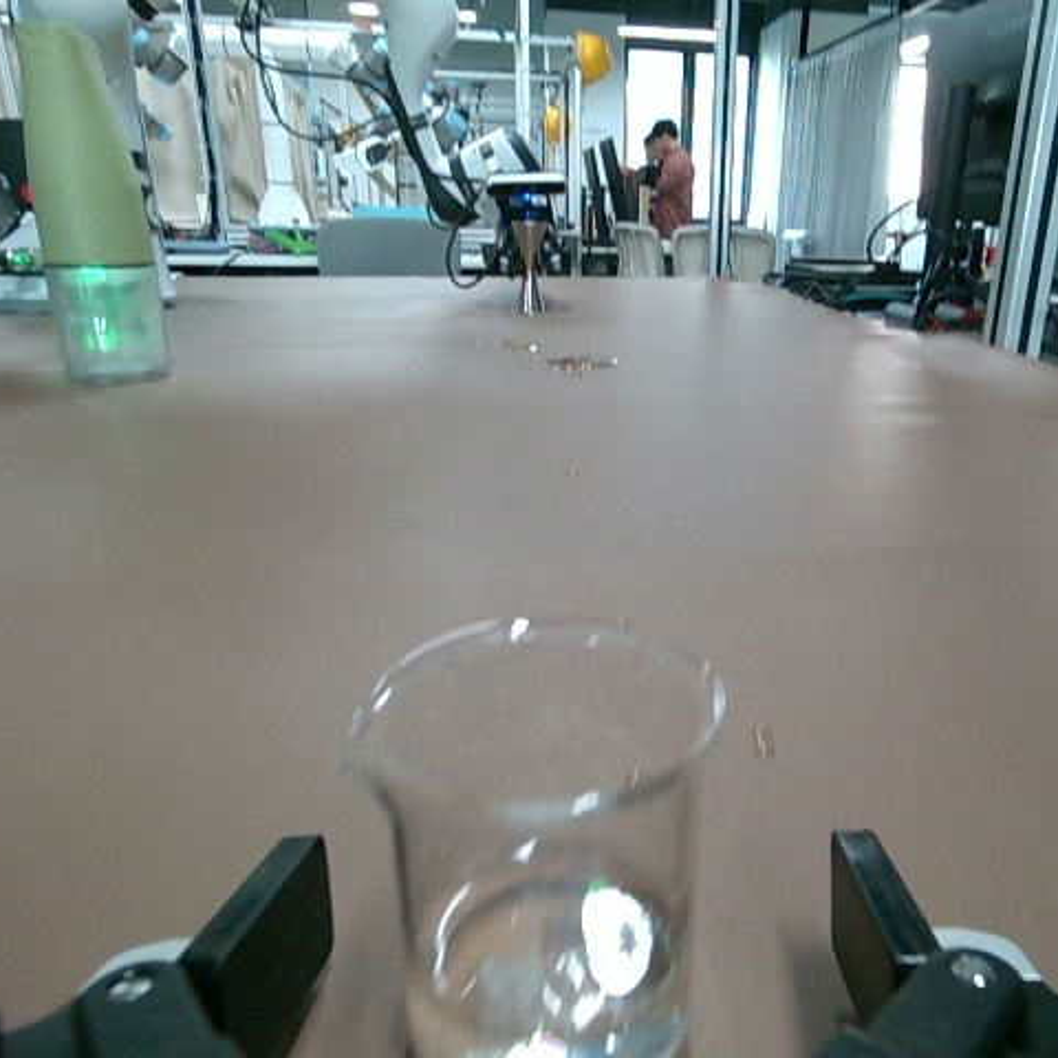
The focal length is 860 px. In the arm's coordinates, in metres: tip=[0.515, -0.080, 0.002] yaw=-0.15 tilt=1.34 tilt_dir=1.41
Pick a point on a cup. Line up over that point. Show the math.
Cup: pixel (530, 750)
Where the gripper would land: (582, 876)
Gap right in the picture ~ -0.015 m
Gap up in the picture ~ 0.045 m
Picture right, in the arm's axes = (cos(yaw), sin(yaw)) = (cos(-0.15), sin(-0.15)) = (0.989, -0.149)
Picture up, in the arm's axes = (-sin(yaw), cos(yaw)) = (0.149, 0.989)
Move = gap right * picture right + gap up * picture up = -0.015 * (0.989, -0.149) + 0.045 * (0.149, 0.989) = (-0.008, 0.047) m
Goal = tip + move = (0.515, -0.080) + (-0.008, 0.047) = (0.507, -0.033) m
Length of the move = sqrt((-0.008)**2 + 0.047**2) = 0.048 m
Already lined up (within 0.02 m)? 0.048 >= 0.02, so no
